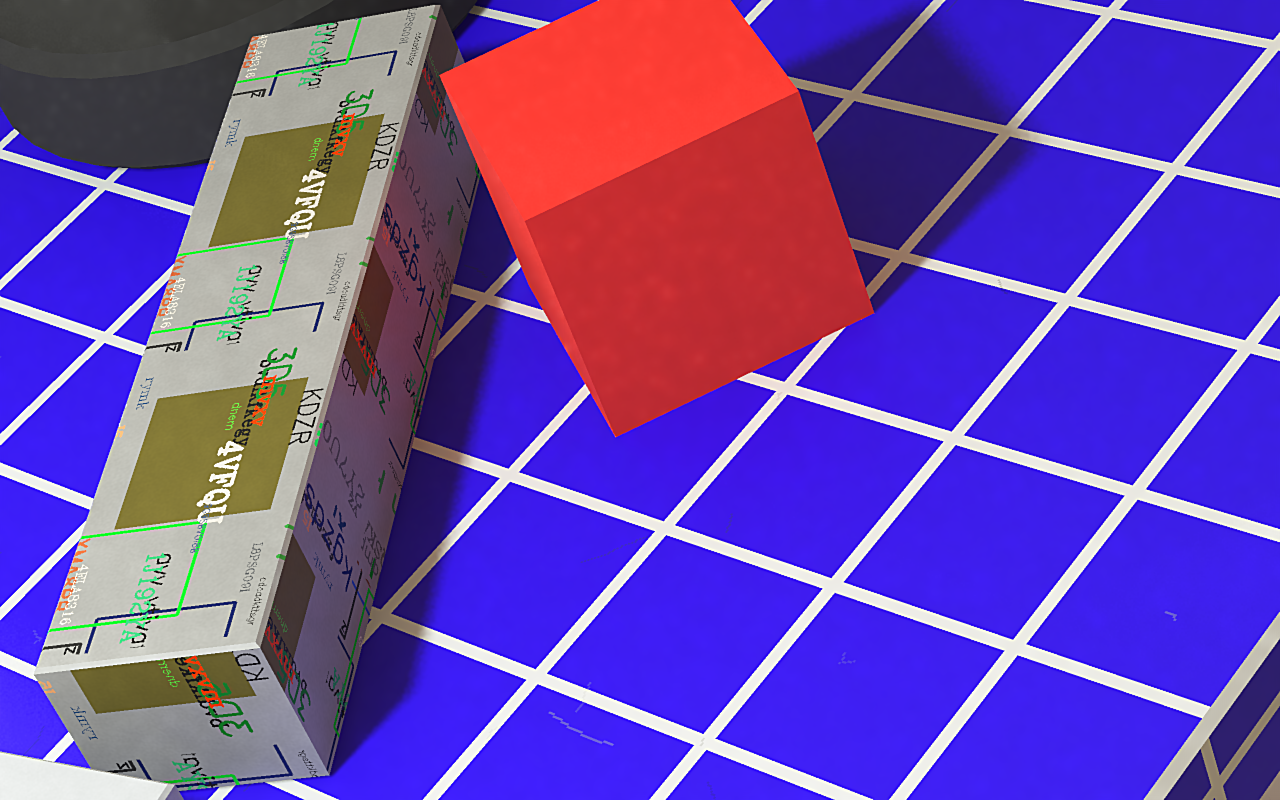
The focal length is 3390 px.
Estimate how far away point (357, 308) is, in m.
0.680
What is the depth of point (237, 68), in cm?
77.7
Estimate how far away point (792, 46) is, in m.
0.763
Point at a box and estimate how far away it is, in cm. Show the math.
Pixel: (271, 417)
Edges: (143, 356), (416, 425)
Apparent size = sqrt((416 - 143)^2 + (425 - 356)^2) = 282 px
True size: about 5.8 cm
Depth = focal length * true size / apparent size = 3390 * 5.8 / 282 = 69.7 cm
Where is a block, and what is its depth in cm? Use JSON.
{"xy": [660, 198], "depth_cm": 65.3}
